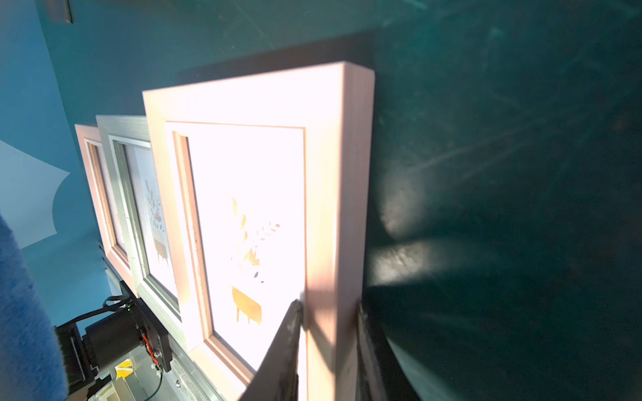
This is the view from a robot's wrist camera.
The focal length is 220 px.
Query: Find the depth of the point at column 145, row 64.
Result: The depth is 17cm.
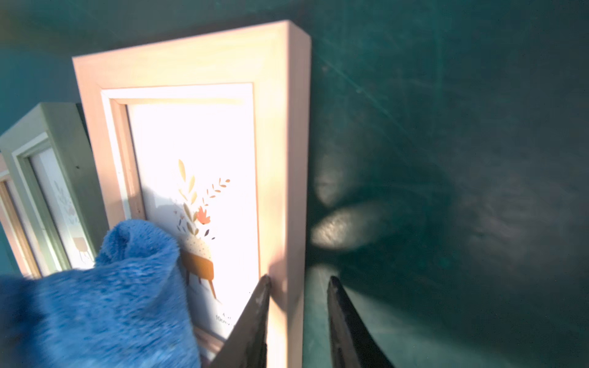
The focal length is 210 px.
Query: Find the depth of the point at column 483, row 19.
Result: The depth is 6cm.
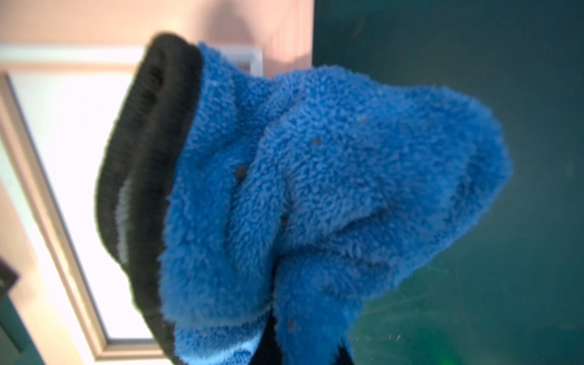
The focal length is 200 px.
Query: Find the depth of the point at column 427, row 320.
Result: The depth is 14cm.
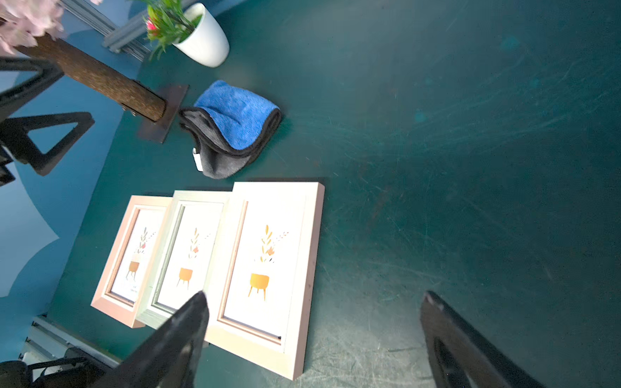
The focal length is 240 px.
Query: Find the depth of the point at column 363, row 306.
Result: The depth is 25cm.
